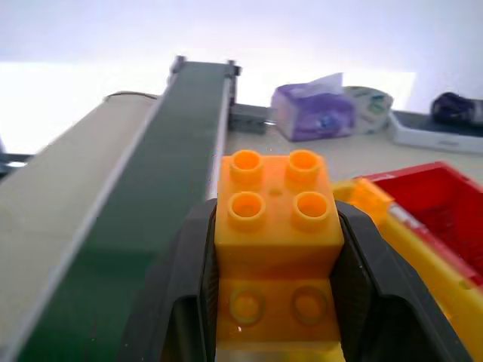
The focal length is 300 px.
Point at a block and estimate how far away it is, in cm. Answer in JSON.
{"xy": [277, 230], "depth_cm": 7.4}
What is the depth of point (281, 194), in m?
0.081
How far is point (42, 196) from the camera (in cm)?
34.9
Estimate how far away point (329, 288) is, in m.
0.080
